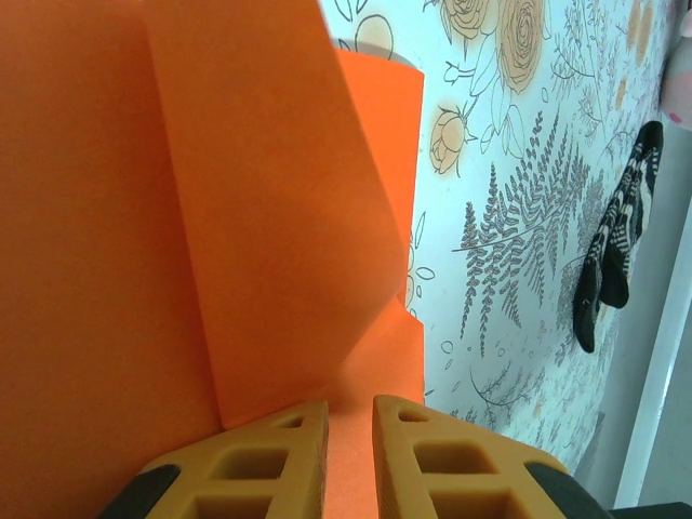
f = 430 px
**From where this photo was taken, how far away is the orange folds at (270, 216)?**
approx. 2.7 inches

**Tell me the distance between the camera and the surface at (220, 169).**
approx. 2.4 inches

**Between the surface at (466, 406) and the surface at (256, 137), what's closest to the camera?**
the surface at (256, 137)

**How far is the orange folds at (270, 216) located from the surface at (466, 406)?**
approx. 5.5 inches

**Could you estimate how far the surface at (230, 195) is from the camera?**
approx. 2.5 inches

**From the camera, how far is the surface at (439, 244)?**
approx. 5.0 inches

